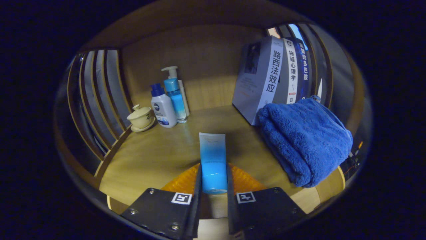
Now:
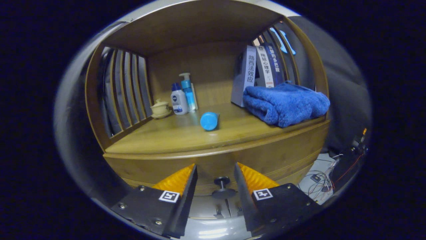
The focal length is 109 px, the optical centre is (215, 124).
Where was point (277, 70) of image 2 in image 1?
[305, 78]
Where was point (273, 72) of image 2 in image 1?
[300, 80]
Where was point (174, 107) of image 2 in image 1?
[158, 117]
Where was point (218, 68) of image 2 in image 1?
[218, 58]
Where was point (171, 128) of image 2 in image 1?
[160, 170]
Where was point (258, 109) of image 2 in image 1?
[283, 156]
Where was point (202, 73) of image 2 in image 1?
[194, 65]
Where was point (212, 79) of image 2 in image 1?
[209, 74]
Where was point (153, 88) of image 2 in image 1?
[129, 87]
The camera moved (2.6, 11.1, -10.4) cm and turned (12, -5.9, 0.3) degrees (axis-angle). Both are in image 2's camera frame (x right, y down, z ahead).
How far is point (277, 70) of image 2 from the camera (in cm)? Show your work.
Same point in image 1: (305, 78)
Lens distortion: too large to triangulate
Estimated depth: about 27.2 cm
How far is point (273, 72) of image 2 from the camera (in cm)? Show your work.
Same point in image 1: (300, 80)
Lens distortion: too large to triangulate
Estimated depth: about 28.1 cm
